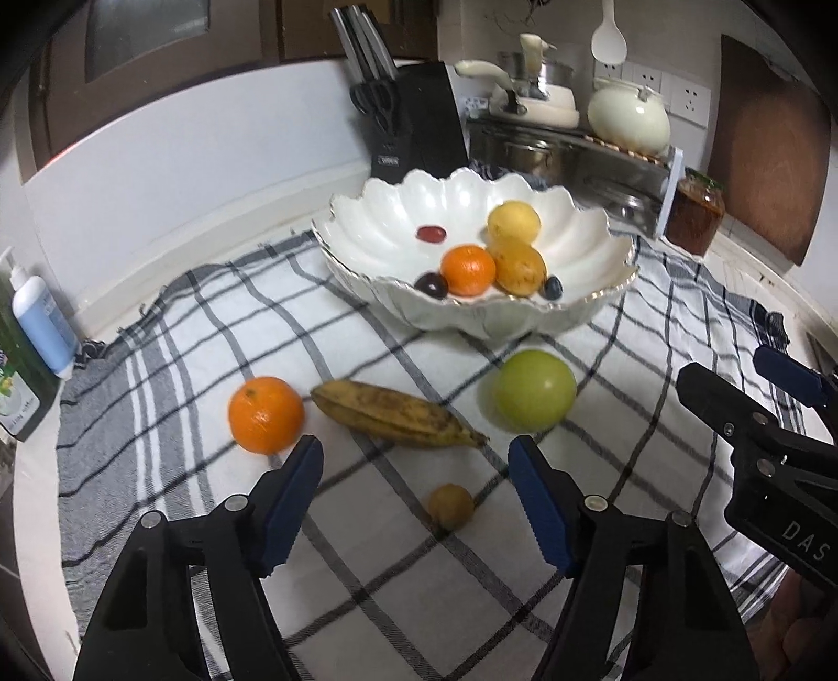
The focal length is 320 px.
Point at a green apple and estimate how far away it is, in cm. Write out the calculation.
Location: (536, 391)
Endpoints: (510, 424), (557, 357)
Span in pixels = sqrt((557 - 510)**2 + (424 - 357)**2) = 82 px
Real span ~ 4.5 cm
Distance = focal length * real span / span in pixels = 320 * 4.5 / 82 = 17.6 cm
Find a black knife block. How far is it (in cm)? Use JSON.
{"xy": [419, 123], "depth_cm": 36.8}
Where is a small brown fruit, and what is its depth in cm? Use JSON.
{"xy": [452, 506], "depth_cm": 14.1}
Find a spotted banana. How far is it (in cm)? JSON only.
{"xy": [398, 415], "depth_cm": 17.0}
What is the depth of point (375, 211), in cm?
32.6
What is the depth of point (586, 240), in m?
0.291
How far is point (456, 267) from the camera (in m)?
0.251
